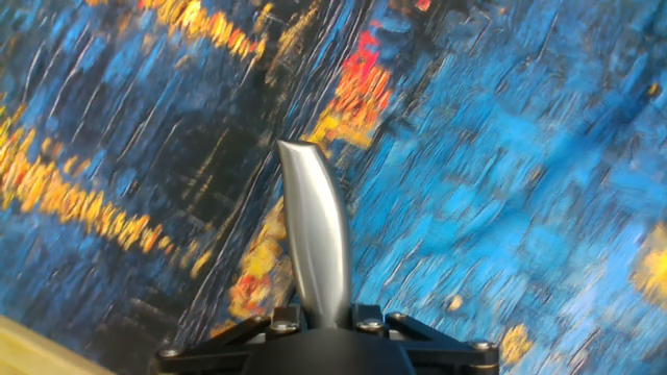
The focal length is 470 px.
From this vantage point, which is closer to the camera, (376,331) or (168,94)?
(376,331)

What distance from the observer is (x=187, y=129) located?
11.60 inches

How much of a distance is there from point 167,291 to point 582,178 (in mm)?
272

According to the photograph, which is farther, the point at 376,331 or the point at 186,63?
the point at 186,63

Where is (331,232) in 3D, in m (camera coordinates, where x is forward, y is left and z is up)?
(0.165, 0.002, -0.017)

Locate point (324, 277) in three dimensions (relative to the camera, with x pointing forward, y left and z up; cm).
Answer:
(16.1, 0.4, -3.2)

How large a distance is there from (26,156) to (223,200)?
0.13 m

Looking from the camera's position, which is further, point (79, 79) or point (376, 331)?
point (79, 79)

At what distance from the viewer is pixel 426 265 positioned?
300mm

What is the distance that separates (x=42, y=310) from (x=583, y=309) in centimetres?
34.9

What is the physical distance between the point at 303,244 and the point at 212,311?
0.555 feet

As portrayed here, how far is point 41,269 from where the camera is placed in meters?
0.30

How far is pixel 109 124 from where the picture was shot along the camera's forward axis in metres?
0.29

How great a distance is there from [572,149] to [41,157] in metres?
0.33

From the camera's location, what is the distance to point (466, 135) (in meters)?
0.29

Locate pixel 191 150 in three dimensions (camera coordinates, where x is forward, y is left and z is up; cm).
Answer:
(29.6, 9.1, 2.0)

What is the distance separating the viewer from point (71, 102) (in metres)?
0.29

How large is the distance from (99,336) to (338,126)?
207 mm

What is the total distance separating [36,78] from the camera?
293mm

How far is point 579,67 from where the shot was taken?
0.941 ft

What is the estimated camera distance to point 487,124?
0.29 meters
